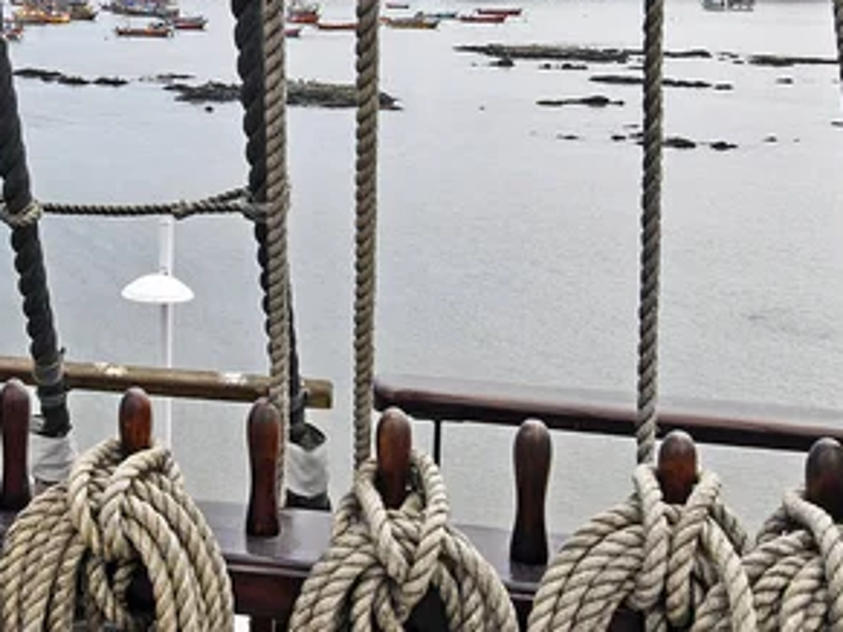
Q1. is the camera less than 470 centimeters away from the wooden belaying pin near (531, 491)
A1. yes

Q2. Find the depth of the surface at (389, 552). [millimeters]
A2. 2249 millimeters

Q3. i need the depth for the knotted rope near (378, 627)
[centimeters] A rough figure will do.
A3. 228 centimeters

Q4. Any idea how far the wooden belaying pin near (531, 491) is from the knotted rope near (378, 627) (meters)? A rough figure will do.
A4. 0.30 meters

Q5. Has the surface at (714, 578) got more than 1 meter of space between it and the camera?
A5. yes

